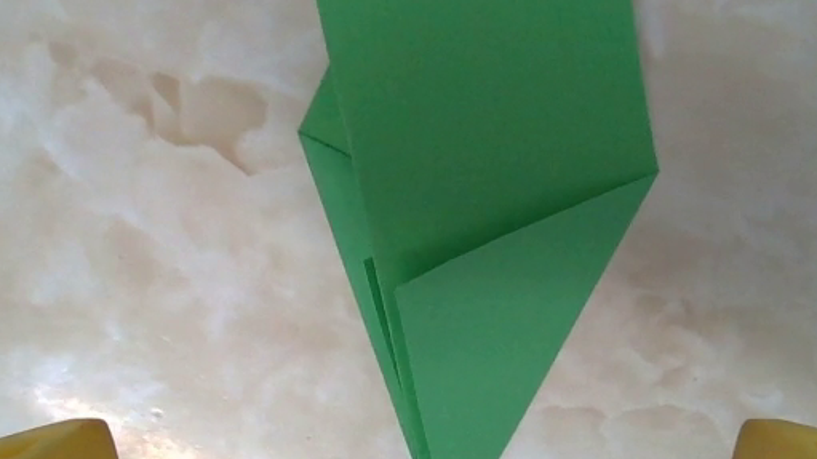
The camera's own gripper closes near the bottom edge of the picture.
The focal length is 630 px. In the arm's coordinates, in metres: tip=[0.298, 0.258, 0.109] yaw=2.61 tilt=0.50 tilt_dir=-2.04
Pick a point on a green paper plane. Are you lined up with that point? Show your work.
Green paper plane: at (470, 176)
Where the gripper would land: (433, 360)
Offset right in the image ≈ 0.010 m
Offset up in the image ≈ 0.050 m
Image right, in the arm's axes = (cos(yaw), sin(yaw)) = (cos(2.61), sin(2.61)) = (-0.862, 0.507)
Image up, in the arm's axes = (-sin(yaw), cos(yaw)) = (-0.507, -0.862)
Move = offset right × image right + offset up × image up = 0.010 × (-0.862, 0.507) + 0.050 × (-0.507, -0.862) = (-0.034, -0.038) m
New position = tip + move = (0.298, 0.258) + (-0.034, -0.038) = (0.264, 0.220) m
Distance to move = √((-0.034)² + (-0.038)²) = 0.051 m
Lined up (within 0.02 m)? 0.051 ≥ 0.02, so no
